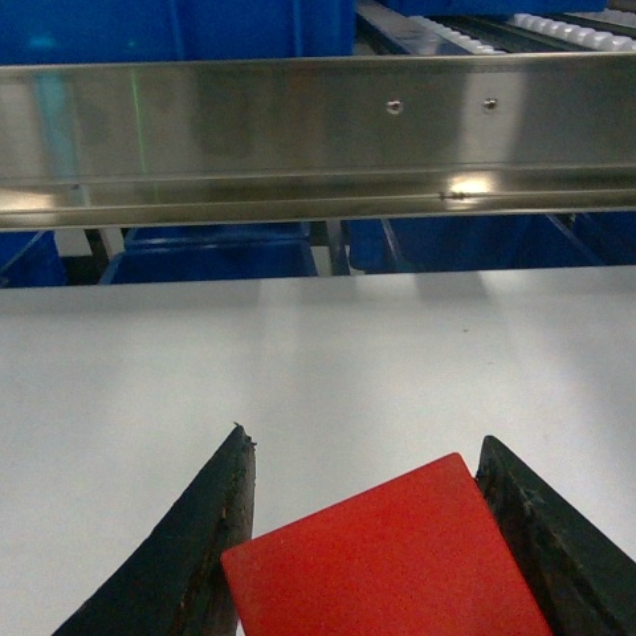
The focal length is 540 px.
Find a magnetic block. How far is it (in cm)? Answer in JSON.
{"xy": [590, 588], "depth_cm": 6.3}
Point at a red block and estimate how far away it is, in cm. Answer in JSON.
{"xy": [410, 557], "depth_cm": 6.9}
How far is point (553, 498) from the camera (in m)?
0.077
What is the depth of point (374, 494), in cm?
7.7
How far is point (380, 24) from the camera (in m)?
0.473
